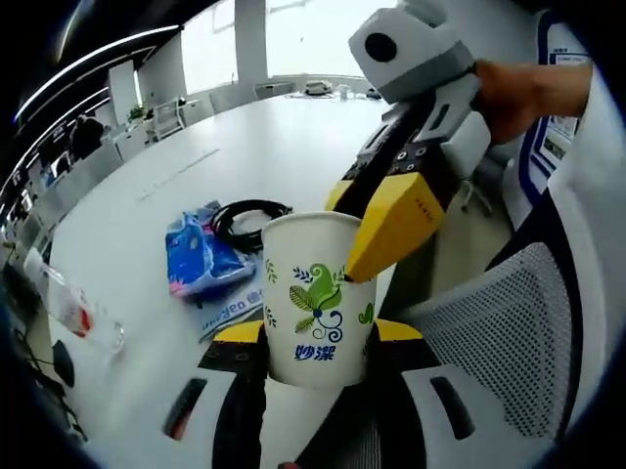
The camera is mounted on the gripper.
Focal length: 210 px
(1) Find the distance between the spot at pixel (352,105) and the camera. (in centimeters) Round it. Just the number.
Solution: 104
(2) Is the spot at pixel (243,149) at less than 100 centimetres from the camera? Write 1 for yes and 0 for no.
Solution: 1
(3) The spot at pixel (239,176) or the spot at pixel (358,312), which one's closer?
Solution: spot at pixel (358,312)
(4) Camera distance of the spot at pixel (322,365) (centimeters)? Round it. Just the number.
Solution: 8
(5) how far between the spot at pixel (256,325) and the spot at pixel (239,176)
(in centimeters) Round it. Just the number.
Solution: 38
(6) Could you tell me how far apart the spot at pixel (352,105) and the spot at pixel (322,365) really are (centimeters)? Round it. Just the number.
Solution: 128
